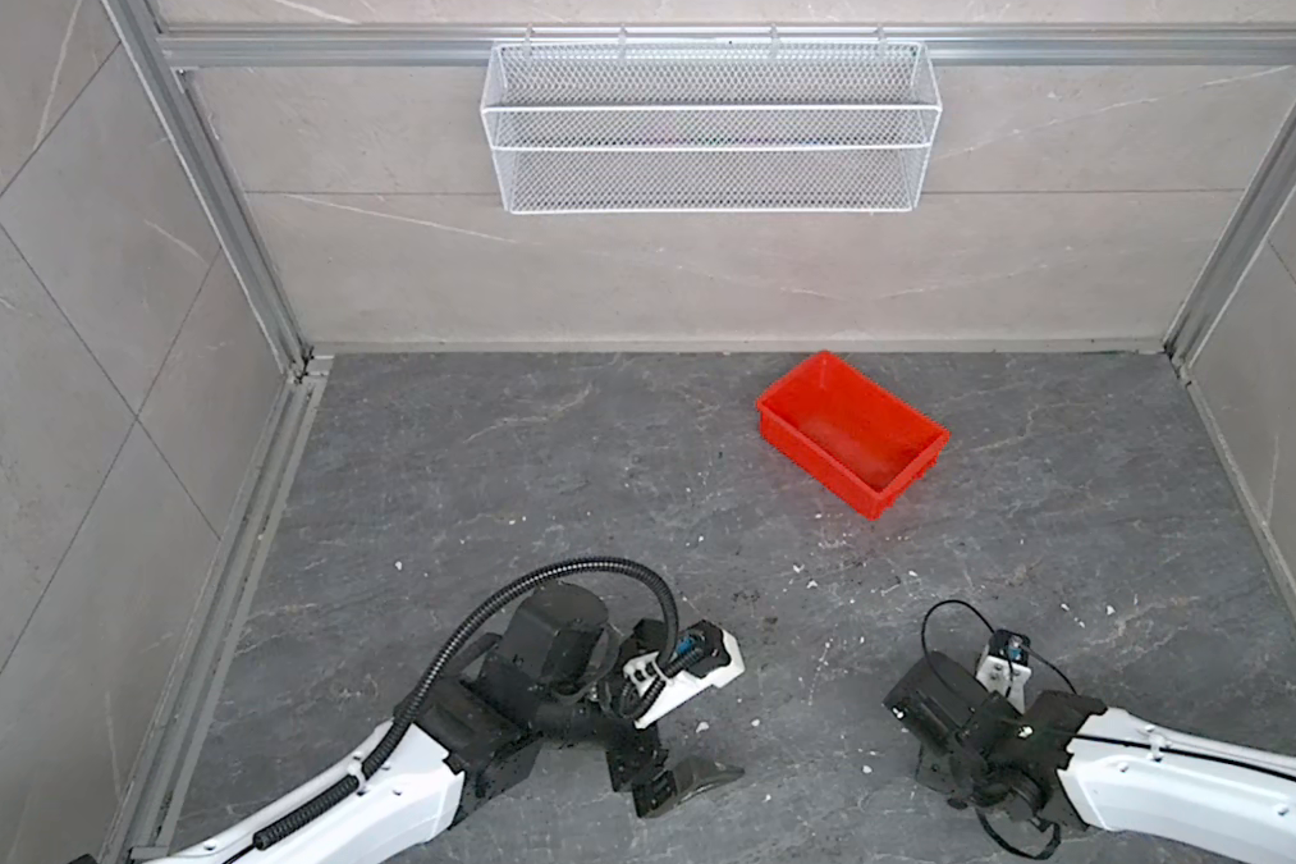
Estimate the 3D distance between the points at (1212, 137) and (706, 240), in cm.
58.2
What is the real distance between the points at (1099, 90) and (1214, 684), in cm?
62.9
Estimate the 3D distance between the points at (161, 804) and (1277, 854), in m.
0.910
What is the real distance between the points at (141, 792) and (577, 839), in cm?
44.5
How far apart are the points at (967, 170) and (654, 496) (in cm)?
51.7
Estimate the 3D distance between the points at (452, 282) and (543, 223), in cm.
15.4
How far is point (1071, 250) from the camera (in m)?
1.159
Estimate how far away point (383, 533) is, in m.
1.055
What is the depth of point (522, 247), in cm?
115.9
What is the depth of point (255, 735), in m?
0.909
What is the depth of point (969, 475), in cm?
110.5
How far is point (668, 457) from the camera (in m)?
1.124
